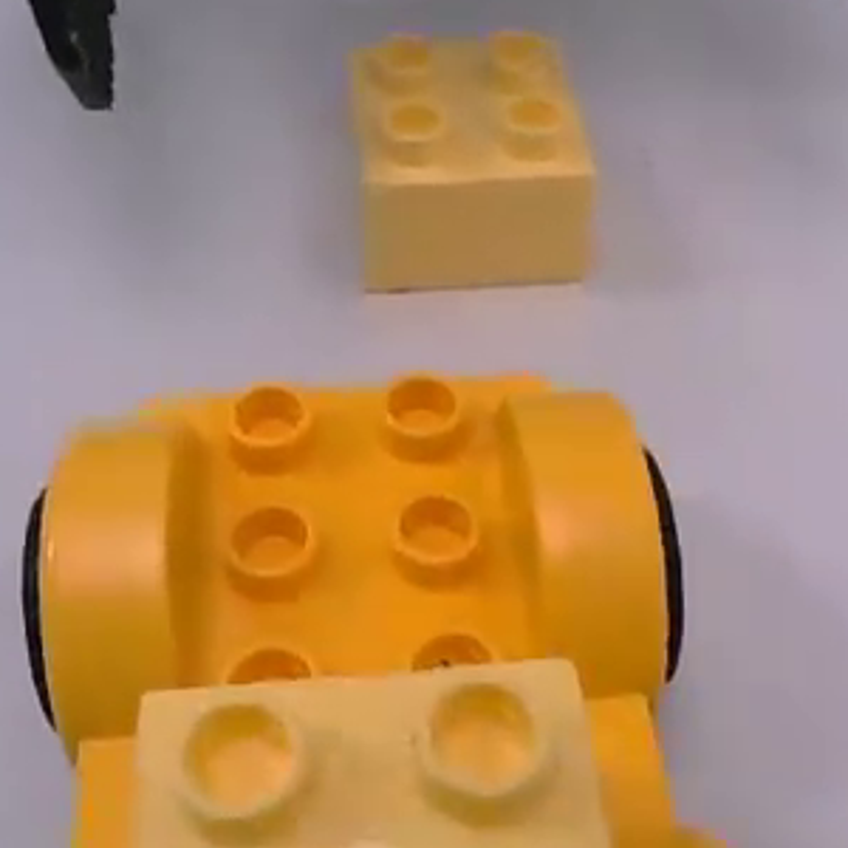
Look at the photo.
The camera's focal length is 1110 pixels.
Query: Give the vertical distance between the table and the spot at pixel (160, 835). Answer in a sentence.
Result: The spot at pixel (160, 835) is 4.1 centimetres above the table.
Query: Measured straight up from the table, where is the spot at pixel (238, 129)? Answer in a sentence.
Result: Measured up from the table, the spot at pixel (238, 129) is at 0.0 centimetres.
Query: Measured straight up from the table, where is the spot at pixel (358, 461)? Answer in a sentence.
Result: Measured up from the table, the spot at pixel (358, 461) is at 2.2 centimetres.
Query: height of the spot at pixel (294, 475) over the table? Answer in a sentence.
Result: Measured up from the table, the spot at pixel (294, 475) is at 2.2 centimetres.
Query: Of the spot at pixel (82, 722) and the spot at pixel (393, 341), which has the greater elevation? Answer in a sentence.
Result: Of the spot at pixel (82, 722) and the spot at pixel (393, 341), the spot at pixel (82, 722) is higher.
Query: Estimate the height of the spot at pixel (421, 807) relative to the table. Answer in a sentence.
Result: The spot at pixel (421, 807) is 4.0 centimetres above the table.
